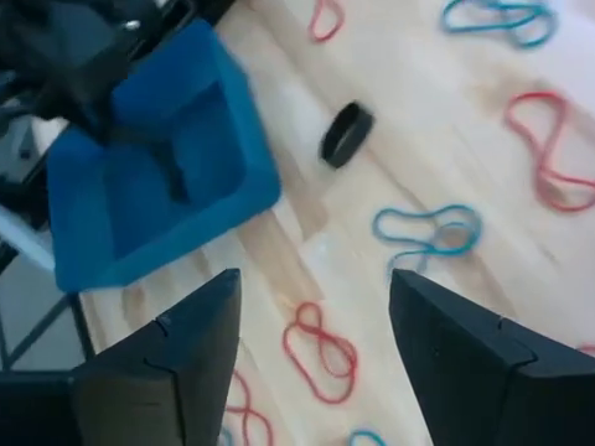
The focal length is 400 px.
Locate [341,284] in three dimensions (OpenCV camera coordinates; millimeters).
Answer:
(35, 49, 323)

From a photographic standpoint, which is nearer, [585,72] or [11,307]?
[585,72]

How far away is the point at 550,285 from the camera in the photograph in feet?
0.838

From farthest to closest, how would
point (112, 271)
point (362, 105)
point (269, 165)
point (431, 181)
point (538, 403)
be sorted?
point (112, 271) → point (269, 165) → point (362, 105) → point (431, 181) → point (538, 403)

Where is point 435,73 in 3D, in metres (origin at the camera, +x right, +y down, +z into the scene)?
(0.108, -0.117, 0.318)

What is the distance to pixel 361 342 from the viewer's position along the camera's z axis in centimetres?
30.7

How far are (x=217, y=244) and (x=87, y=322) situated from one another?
21.0 cm

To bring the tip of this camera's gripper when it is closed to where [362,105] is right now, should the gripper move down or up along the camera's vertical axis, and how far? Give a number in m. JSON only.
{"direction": "up", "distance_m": 0.112}

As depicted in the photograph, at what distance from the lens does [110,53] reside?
25.7 centimetres

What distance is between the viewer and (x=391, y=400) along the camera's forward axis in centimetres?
28.8

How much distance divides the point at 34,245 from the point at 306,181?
363mm

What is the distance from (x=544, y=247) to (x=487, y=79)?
127mm

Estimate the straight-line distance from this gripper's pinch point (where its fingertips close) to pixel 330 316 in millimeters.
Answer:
221

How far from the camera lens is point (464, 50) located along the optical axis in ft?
1.018

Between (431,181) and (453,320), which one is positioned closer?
(453,320)

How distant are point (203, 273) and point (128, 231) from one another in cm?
12.8

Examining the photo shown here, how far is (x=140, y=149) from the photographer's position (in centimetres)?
47.5

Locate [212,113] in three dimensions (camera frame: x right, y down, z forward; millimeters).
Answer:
(-91, -117, 426)

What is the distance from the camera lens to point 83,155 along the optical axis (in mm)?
482

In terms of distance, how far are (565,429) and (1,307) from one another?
2724 mm

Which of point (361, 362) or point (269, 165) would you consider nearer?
point (361, 362)

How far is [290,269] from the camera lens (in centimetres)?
34.8

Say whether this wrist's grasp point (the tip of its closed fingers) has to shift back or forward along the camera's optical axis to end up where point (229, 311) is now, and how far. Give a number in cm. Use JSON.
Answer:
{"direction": "back", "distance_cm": 2.2}

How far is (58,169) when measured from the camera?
17.91 inches

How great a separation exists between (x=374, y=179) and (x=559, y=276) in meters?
0.142

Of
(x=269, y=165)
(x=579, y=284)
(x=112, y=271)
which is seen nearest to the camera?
(x=579, y=284)

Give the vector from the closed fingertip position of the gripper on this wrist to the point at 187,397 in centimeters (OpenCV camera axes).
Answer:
(-2.4, 0.9, -4.8)
